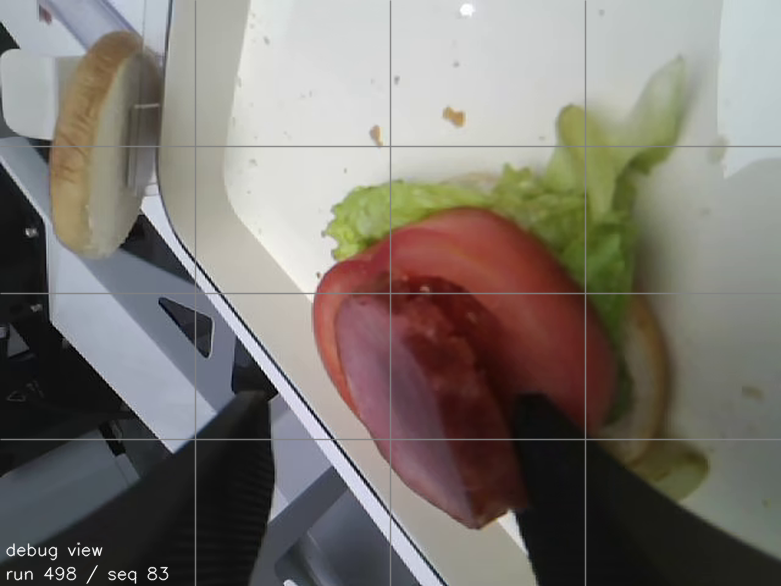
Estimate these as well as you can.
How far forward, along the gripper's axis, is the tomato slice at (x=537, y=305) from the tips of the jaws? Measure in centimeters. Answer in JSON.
{"value_cm": 0.6}
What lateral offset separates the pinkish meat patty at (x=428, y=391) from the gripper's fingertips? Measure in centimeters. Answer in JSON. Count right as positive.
{"right_cm": 0.7}
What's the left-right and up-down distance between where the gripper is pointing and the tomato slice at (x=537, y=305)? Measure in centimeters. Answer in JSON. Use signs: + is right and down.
{"right_cm": 2.8, "down_cm": -2.7}
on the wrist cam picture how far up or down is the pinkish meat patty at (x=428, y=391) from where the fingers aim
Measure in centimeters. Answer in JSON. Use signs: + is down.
{"down_cm": -1.4}
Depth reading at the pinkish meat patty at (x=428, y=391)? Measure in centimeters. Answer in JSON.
{"value_cm": 11.0}
